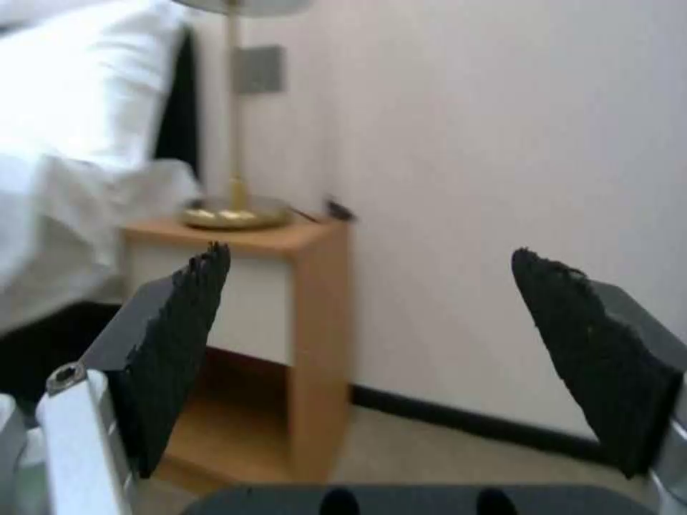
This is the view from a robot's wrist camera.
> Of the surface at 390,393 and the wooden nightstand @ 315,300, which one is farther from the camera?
The surface at 390,393 is the farther one.
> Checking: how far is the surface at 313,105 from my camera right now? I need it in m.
Roughly 0.95 m from the viewpoint.
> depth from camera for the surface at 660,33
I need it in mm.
Roughly 696 mm.
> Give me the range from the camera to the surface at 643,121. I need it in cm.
Depth: 72 cm.
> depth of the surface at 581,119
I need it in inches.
It's 30 in away.
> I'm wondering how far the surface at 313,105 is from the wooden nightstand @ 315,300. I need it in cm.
46 cm or so.
